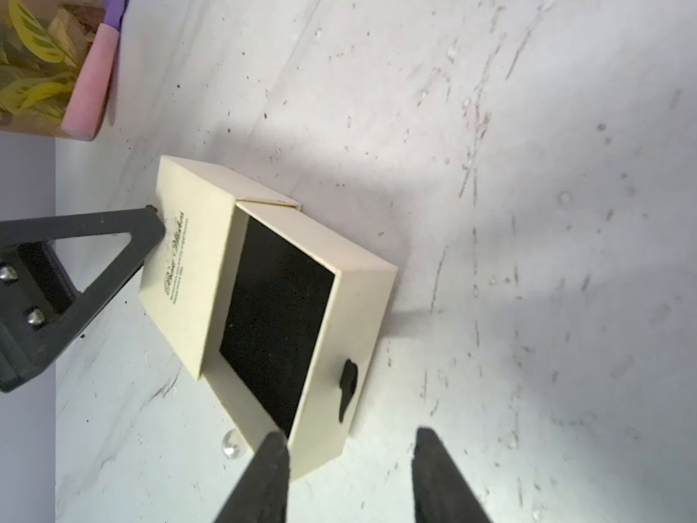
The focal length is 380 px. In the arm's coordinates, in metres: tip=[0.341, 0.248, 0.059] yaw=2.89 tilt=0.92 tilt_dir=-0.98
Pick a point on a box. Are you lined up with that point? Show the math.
Box: at (293, 291)
Spot straight below the gripper: (440, 408)
Gap right in the image ≈ -0.047 m
Gap up in the image ≈ 0.034 m
Image right, in the arm's axes = (cos(yaw), sin(yaw)) = (cos(2.89), sin(2.89)) = (-0.969, 0.249)
Image up, in the arm's axes = (-sin(yaw), cos(yaw)) = (-0.249, -0.969)
Move = gap right × image right + gap up × image up = -0.047 × (-0.969, 0.249) + 0.034 × (-0.249, -0.969) = (0.037, -0.045) m
Target = tip + move = (0.341, 0.248) + (0.037, -0.045) = (0.378, 0.203) m
Distance to move = √(0.037² + (-0.045)²) = 0.058 m
Lined up (within 0.02 m)? 0.058 ≥ 0.02, so no
